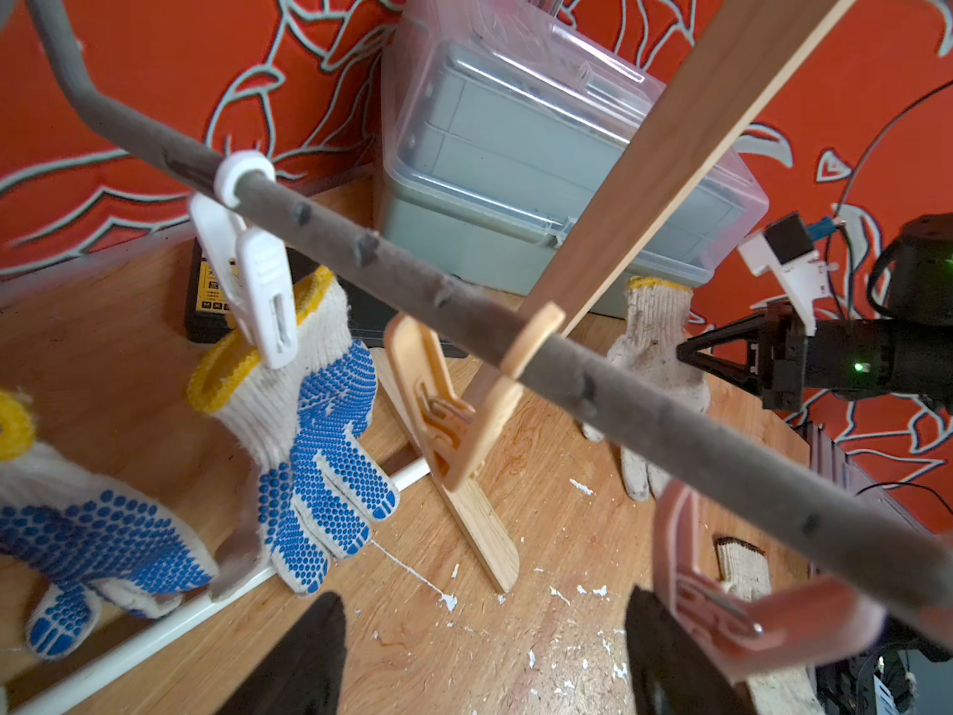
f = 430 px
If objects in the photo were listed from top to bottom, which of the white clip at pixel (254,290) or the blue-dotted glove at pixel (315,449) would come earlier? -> the white clip
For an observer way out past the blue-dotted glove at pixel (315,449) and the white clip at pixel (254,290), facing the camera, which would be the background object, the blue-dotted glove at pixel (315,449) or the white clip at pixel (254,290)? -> the white clip
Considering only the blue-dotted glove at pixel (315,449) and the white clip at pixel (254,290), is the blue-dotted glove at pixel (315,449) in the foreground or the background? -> the background
